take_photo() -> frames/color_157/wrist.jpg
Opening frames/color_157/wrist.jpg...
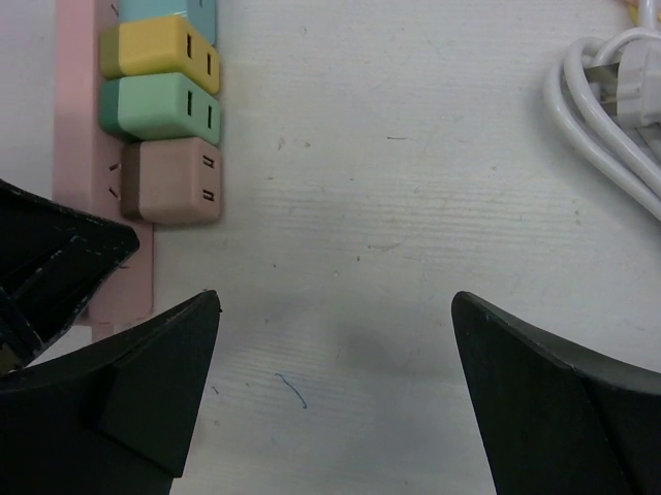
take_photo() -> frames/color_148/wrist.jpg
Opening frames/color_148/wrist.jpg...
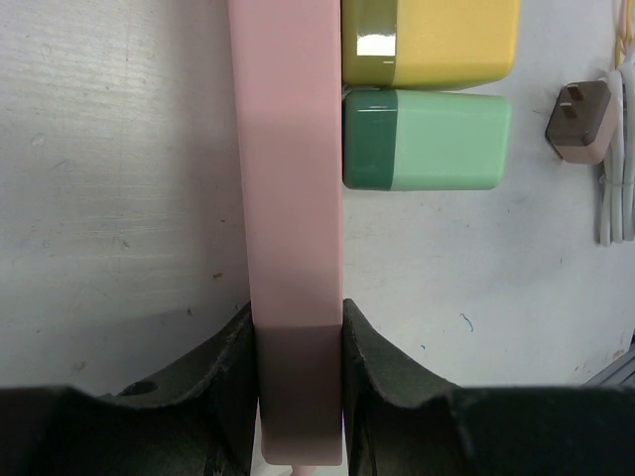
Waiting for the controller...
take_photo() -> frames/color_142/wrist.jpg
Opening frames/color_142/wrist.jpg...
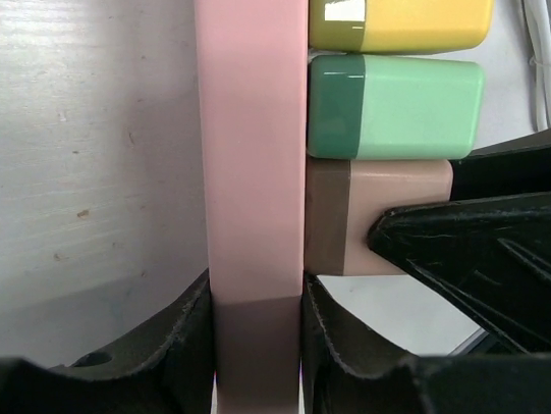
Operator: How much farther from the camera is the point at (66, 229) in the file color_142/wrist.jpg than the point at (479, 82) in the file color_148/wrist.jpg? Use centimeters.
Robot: 2.2 centimetres
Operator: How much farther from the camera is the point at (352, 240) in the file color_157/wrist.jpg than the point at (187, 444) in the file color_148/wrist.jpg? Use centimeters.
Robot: 15.6 centimetres
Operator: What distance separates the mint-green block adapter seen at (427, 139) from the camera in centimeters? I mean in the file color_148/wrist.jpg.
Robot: 10.1 centimetres
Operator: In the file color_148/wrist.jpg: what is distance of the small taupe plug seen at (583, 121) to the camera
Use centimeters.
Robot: 25.1 centimetres
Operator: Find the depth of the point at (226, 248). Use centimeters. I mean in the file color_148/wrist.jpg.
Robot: 13.9 centimetres
